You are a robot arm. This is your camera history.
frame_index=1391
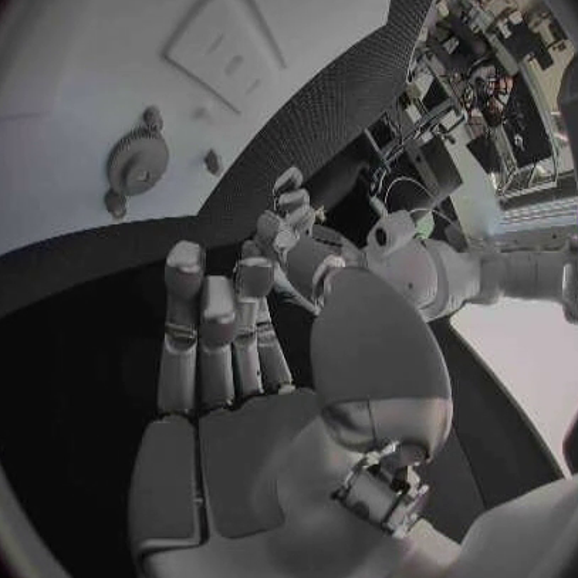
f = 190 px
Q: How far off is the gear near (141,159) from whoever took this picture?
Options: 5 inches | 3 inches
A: 5 inches
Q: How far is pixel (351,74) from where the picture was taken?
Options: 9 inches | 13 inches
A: 9 inches
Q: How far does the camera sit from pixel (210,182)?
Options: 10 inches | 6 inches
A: 10 inches
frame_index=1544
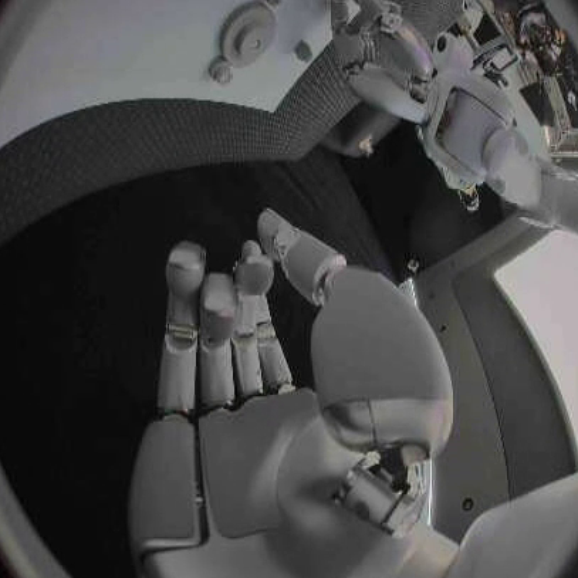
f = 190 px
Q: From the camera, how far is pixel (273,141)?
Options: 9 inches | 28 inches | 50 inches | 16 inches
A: 16 inches
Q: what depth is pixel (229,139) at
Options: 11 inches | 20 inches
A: 11 inches
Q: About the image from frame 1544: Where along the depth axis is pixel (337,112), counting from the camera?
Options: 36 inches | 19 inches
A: 19 inches
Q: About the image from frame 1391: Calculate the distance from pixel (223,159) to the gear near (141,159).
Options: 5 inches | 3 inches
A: 5 inches
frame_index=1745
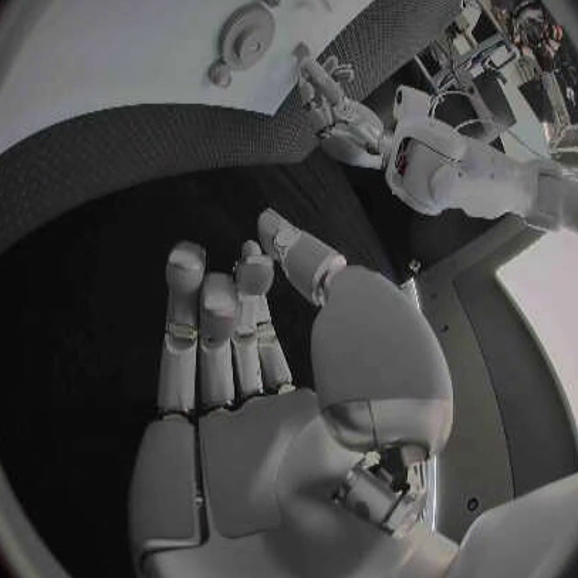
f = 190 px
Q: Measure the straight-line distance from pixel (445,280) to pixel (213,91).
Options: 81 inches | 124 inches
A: 124 inches
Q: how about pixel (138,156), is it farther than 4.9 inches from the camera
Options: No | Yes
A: Yes
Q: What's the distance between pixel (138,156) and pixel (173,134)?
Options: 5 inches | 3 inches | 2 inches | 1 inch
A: 2 inches
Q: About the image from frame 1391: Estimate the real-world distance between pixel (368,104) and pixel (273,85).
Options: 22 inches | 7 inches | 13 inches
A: 13 inches
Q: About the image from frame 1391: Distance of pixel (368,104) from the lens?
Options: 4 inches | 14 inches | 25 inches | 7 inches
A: 14 inches
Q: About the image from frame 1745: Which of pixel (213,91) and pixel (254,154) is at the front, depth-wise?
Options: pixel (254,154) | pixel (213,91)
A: pixel (213,91)
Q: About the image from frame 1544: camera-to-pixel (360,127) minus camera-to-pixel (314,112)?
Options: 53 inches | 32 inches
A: 32 inches
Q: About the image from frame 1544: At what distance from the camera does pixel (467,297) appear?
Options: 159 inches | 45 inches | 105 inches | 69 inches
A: 69 inches
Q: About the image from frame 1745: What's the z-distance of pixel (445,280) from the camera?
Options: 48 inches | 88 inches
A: 88 inches
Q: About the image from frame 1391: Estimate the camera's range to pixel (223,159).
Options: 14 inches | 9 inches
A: 9 inches
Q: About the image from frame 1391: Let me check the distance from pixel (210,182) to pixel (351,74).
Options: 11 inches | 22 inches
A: 11 inches
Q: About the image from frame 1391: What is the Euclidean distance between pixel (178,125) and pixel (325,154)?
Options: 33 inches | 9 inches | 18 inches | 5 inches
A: 18 inches
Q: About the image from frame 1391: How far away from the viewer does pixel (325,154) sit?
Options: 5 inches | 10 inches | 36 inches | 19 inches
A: 19 inches
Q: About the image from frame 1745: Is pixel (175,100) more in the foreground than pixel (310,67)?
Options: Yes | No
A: Yes
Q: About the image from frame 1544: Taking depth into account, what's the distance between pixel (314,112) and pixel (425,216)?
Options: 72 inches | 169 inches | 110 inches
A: 110 inches
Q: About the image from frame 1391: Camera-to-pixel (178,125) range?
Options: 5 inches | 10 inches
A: 5 inches
